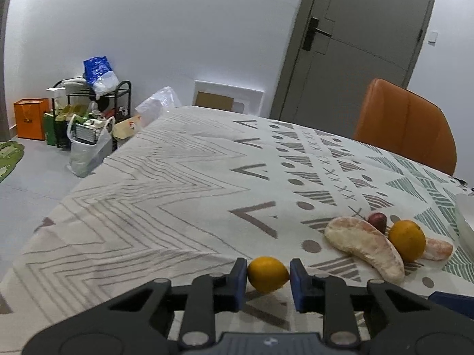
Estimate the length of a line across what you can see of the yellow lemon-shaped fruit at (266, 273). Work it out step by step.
True size ≈ 2.1 cm
Endpoints: (253, 259), (279, 287)
Size in the image = √((279 - 253)² + (287 - 259)²) = 38 px
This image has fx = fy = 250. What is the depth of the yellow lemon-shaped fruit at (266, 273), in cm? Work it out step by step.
Distance from the camera = focal length · true size / size in the image = 250 · 2.1 / 38 = 13.8 cm
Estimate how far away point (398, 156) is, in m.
0.517
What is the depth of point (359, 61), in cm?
142.0
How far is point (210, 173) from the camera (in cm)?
27.1
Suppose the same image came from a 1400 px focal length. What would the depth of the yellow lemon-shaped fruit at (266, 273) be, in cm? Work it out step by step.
Distance from the camera = focal length · true size / size in the image = 1400 · 2.1 / 38 = 77.4 cm
